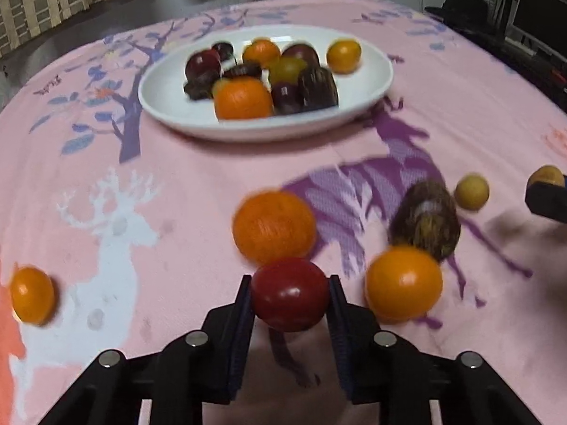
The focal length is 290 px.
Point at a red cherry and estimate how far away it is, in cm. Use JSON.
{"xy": [289, 289], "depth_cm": 10.6}
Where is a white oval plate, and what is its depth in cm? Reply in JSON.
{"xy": [163, 97], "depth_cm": 25.8}
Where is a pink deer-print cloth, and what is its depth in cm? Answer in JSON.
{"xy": [76, 186], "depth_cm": 20.3}
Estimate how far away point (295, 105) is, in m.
0.224
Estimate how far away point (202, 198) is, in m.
0.191
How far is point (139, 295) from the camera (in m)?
0.149
